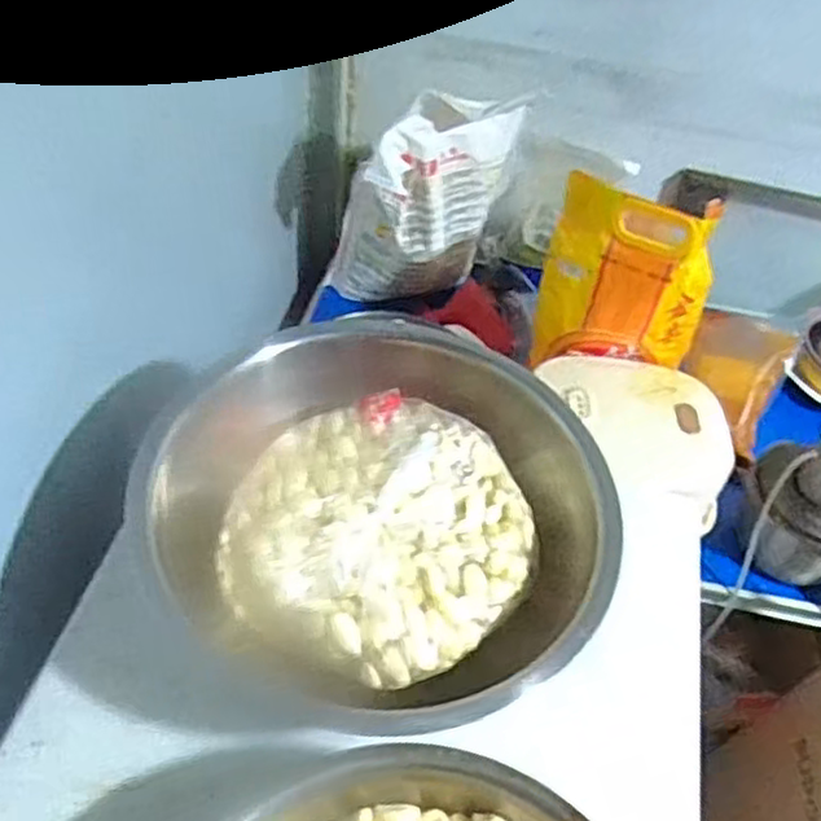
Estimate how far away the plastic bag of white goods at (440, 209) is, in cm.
129.0
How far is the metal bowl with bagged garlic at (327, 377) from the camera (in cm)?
71.1
